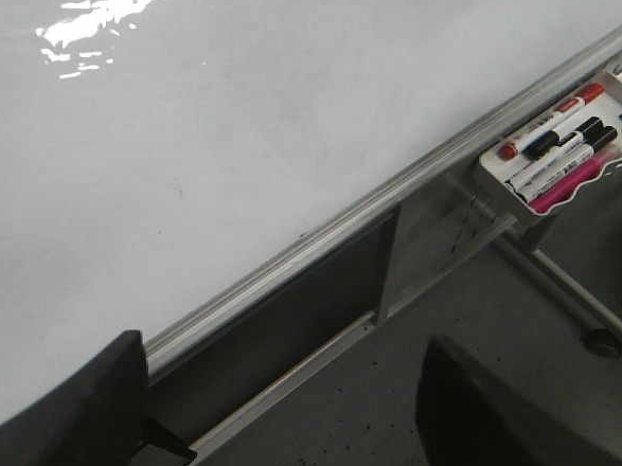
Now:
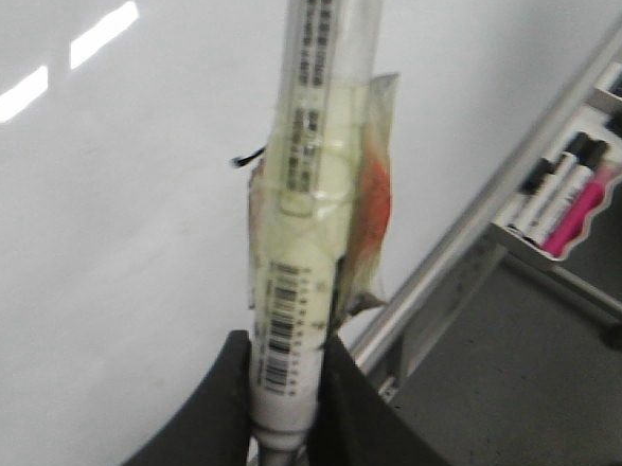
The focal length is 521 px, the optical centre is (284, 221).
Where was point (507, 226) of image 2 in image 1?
[504, 181]
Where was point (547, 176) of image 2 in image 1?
[553, 147]
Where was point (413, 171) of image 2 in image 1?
[422, 81]
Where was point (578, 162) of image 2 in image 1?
[585, 142]
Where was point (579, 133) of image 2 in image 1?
[592, 116]
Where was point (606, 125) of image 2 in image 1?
[620, 116]
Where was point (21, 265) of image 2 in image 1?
[108, 55]
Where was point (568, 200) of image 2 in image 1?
[565, 170]
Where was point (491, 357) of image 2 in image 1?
[475, 338]
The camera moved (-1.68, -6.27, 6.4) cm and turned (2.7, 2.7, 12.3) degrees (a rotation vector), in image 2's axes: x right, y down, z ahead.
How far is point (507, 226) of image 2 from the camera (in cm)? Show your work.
Match in image 1: (504, 181)
Lens distortion: small
Corrected for the turn = (504, 181) rotated by (-2.7, -2.7, -12.3) degrees = (464, 164)
Shift in y = 164 − 226 = -62 px
Pixels from centre = 164 − 221 = -57 px
Depth = (focal length × move down − pixels from centre × move ahead) ÷ shift = (521 × (-6.27) − (-57) × 6.4) ÷ (-62) = (-3266.67 − (-364.8)) ÷ (-62) = -2901.87 ÷ (-62) = 46.8 cm
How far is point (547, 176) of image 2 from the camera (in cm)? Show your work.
Match in image 1: (553, 147)
Lens distortion: small
Corrected for the turn = (553, 147) rotated by (-2.7, -2.7, -12.3) degrees = (502, 122)
Shift in y = 122 − 176 = -54 px
Pixels from centre = 122 − 221 = -99 px
Depth = (focal length × move down − pixels from centre × move ahead) ÷ shift = (521 × (-6.27) − (-99) × 6.4) ÷ (-54) = (-3266.67 − (-633.6)) ÷ (-54) = -2633.07 ÷ (-54) = 48.8 cm
